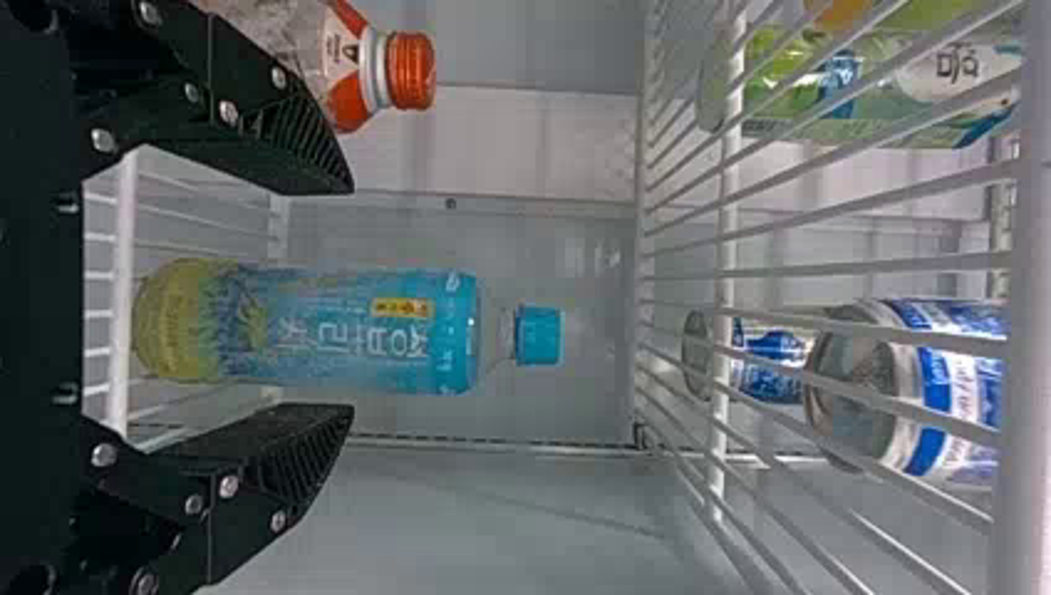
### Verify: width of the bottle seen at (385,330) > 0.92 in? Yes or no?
Yes.

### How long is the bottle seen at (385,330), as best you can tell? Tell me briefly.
7.9 in, roughly.

